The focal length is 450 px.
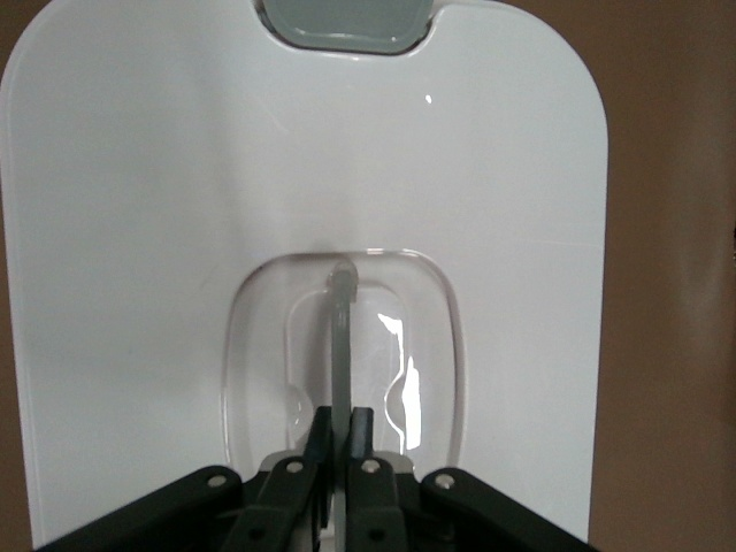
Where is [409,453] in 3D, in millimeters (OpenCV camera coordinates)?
(16, 74, 190)

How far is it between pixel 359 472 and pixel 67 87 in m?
0.15

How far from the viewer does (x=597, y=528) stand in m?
0.49

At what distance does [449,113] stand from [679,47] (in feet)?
1.42

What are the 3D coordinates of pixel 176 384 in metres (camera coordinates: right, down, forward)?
(-0.075, 0.040, 0.171)

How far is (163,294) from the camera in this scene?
0.545 ft

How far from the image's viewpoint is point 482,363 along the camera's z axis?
0.19 metres

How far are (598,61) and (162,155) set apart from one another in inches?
16.98

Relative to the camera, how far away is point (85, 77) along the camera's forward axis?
0.484 ft

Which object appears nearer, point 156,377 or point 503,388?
point 156,377

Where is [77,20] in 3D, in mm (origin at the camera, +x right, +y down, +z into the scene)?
(-95, -84, 143)

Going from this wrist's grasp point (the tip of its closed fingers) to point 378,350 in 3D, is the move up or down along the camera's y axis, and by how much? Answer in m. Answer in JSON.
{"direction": "up", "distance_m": 0.034}

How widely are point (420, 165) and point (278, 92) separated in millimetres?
59

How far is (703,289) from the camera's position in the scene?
1.612 feet

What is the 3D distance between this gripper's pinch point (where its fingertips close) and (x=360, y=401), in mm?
24

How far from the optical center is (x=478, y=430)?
19.0cm

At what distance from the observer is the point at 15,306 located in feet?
0.50

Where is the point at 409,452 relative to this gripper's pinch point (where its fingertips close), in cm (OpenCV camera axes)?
(2.7, 1.1, 2.5)

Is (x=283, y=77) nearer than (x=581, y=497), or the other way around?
(x=283, y=77)

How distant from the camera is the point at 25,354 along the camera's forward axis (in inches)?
6.01

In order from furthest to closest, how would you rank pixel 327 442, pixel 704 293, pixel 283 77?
pixel 704 293 > pixel 283 77 > pixel 327 442

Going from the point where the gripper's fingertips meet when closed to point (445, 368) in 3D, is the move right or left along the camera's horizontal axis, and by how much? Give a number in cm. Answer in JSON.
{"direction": "right", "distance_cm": 4.2}

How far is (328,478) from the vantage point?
0.439 ft

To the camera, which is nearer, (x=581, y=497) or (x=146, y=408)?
(x=146, y=408)

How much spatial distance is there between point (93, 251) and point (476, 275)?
5.78 inches

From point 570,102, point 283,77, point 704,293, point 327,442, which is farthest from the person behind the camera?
point 704,293

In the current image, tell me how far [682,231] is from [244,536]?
21.23 inches
